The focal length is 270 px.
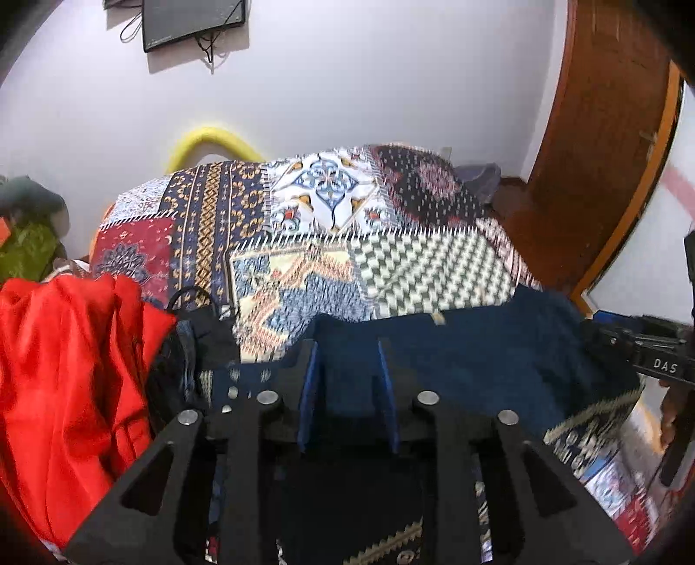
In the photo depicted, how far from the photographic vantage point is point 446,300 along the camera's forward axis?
1.121ft

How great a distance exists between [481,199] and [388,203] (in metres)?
1.04

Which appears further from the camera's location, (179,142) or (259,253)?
(179,142)

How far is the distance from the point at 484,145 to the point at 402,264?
153.2cm

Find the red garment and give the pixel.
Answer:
(64, 383)

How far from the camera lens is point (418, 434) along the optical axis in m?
0.06

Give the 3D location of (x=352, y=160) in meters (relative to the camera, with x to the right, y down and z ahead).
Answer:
(0.007, -0.217, 0.447)

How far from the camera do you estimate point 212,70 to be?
68.1 cm

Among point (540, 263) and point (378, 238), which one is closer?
point (378, 238)

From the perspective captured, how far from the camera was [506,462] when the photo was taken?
4.8cm

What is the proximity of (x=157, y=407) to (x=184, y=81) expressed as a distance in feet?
3.68

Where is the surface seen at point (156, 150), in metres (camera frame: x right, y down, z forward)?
(-0.818, -0.556, 0.814)

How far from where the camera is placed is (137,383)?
0.390 ft

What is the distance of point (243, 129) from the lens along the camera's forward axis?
0.93m

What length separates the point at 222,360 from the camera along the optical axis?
237 millimetres

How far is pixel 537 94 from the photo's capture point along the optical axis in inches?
44.16

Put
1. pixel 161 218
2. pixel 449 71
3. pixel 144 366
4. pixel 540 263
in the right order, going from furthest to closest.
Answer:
pixel 540 263
pixel 449 71
pixel 161 218
pixel 144 366

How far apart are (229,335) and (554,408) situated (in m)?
0.35
